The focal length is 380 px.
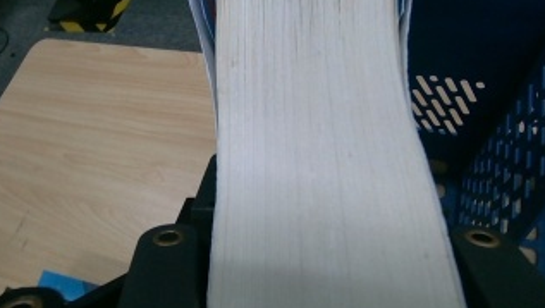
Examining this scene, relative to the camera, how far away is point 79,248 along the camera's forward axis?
428mm

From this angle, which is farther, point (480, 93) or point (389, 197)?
point (480, 93)

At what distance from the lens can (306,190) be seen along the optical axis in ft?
0.24

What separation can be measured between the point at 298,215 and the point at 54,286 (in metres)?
0.40

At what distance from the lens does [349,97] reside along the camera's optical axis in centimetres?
7.9

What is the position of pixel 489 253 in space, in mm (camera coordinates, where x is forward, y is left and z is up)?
(68, -39, -18)

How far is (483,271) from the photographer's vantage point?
2.52 inches

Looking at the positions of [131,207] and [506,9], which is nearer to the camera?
[506,9]

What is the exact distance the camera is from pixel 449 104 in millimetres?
304

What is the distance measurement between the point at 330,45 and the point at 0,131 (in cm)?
59.7

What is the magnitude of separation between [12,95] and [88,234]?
0.28 m

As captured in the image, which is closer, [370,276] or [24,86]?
[370,276]

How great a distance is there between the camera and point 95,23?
1468 millimetres

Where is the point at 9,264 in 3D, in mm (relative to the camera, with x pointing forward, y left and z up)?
(437, 312, -131)

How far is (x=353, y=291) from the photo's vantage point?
0.208 ft

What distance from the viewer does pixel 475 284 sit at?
6.2 cm

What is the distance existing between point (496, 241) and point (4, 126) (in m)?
0.63

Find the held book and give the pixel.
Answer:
(327, 159)
